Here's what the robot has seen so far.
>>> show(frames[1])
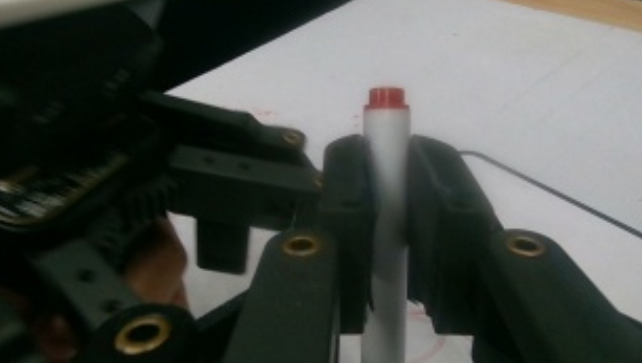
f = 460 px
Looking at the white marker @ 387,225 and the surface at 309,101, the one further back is the surface at 309,101.
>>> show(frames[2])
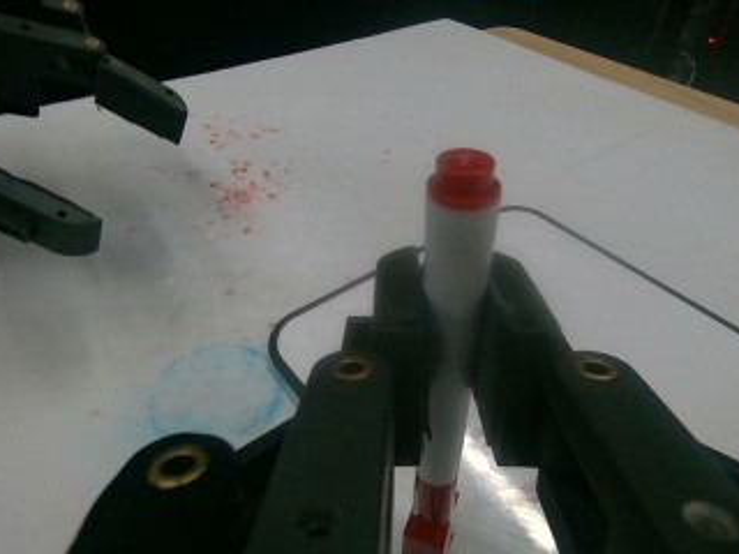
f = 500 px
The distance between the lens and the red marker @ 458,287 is 3.3 inches.
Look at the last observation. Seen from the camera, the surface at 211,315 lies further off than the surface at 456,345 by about 5.1 inches.
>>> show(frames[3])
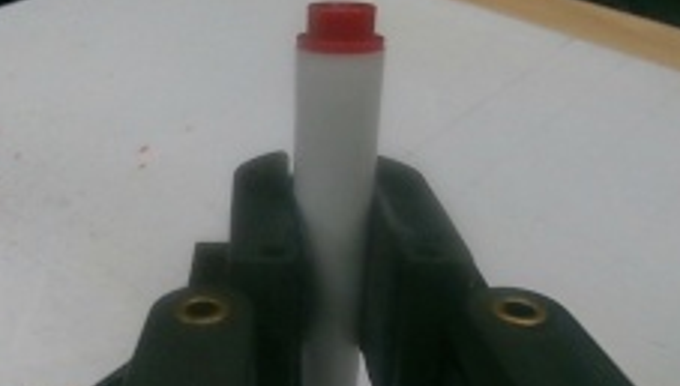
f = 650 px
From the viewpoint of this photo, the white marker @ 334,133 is 3.3 inches away.
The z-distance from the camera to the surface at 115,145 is 10.8 inches.
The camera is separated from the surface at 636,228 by 9.9 inches.
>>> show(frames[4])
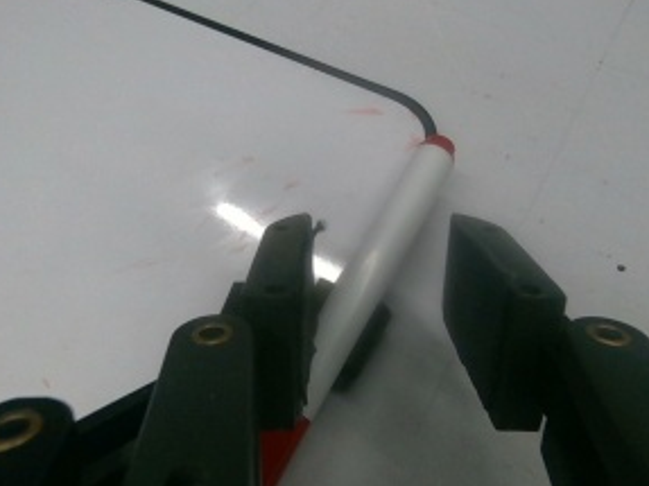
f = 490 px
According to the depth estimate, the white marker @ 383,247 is 4.4 inches from the camera.
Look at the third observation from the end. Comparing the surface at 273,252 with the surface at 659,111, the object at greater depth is the surface at 659,111.
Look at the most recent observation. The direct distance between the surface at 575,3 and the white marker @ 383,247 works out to 5.5 inches.
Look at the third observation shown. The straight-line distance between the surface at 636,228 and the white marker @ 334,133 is 7.9 inches.
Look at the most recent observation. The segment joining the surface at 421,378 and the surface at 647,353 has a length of 2.1 inches.
